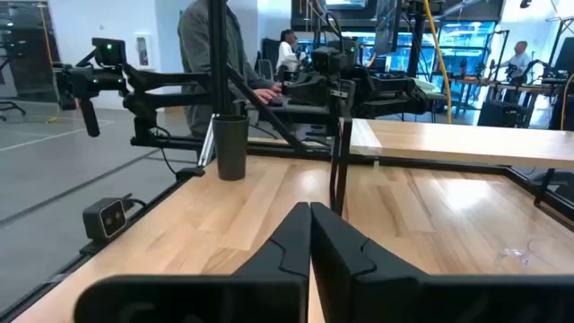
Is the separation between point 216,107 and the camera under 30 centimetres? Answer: No
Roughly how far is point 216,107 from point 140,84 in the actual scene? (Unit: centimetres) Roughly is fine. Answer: About 22 centimetres apart.
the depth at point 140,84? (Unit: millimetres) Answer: I'd estimate 780 millimetres.
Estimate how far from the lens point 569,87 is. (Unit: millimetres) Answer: Roughly 3308 millimetres from the viewpoint.
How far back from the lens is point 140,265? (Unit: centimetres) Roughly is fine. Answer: Maybe 36 centimetres.
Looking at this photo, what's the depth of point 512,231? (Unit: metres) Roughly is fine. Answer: I'd estimate 0.47 metres.
